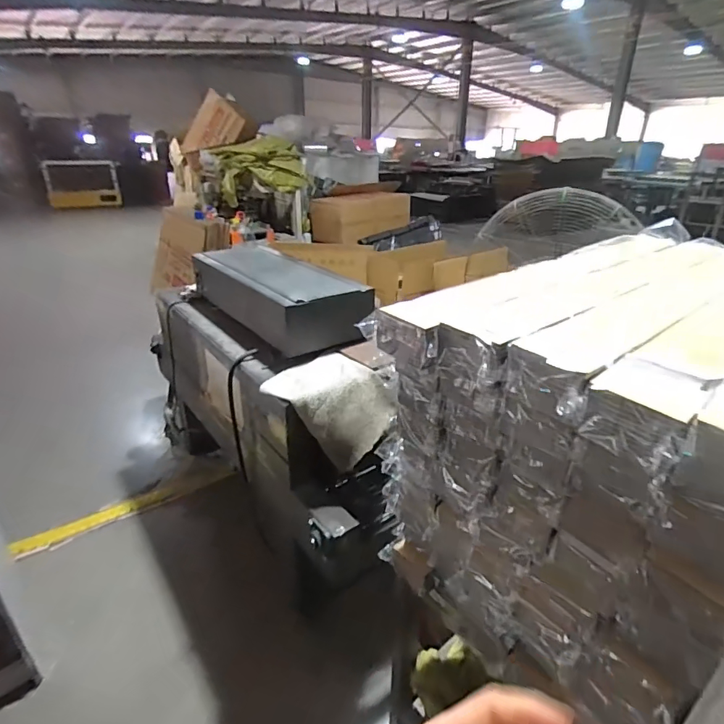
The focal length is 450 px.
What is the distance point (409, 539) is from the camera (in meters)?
0.94

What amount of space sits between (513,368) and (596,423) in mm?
105

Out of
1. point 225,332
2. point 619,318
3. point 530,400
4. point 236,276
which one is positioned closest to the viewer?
point 530,400

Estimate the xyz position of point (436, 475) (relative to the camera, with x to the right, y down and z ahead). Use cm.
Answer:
(12.2, 18.5, 73.7)

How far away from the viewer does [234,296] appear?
58.48 inches

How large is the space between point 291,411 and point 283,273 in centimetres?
60.6

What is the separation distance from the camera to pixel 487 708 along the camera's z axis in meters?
0.28

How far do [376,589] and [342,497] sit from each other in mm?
354

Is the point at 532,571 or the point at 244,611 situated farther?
the point at 244,611

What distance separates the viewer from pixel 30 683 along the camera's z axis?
139.8 cm

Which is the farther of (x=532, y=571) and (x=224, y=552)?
(x=224, y=552)

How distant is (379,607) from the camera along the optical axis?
146.1 cm

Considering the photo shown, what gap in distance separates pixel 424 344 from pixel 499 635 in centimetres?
51.5

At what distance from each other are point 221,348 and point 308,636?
3.119 feet

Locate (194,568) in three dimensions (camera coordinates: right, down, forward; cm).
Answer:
(-66.2, 81.7, 180.8)

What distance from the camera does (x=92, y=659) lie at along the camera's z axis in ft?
4.92

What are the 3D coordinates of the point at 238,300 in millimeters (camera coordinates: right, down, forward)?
(-398, -200, 1453)

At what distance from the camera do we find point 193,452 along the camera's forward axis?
7.503ft

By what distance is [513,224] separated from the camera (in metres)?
1.91

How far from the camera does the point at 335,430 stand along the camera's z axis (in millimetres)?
1198

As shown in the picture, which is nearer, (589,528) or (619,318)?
(589,528)

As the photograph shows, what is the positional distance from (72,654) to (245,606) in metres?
0.54

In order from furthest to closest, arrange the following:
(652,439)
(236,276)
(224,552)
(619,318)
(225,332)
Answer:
(224,552), (225,332), (236,276), (619,318), (652,439)
